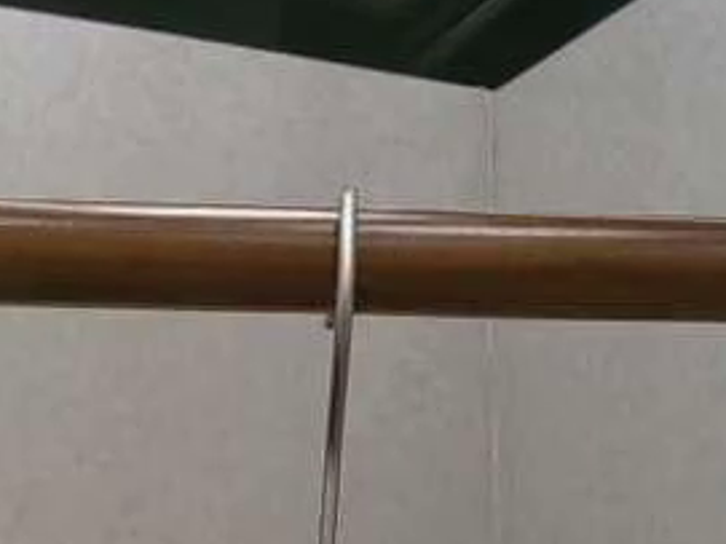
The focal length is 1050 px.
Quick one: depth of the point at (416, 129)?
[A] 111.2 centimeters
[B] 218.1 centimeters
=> [B]
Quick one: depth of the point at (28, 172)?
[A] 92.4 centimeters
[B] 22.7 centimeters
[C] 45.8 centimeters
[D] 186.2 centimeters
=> [D]
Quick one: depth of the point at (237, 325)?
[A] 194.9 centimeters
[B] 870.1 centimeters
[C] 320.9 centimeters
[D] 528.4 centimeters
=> [A]
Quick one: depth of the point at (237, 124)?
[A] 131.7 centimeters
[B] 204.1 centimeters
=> [B]
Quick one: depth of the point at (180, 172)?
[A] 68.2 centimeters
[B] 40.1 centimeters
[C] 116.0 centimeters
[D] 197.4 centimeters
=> [D]
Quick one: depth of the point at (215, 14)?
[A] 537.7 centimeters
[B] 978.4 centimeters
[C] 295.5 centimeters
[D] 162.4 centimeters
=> [A]
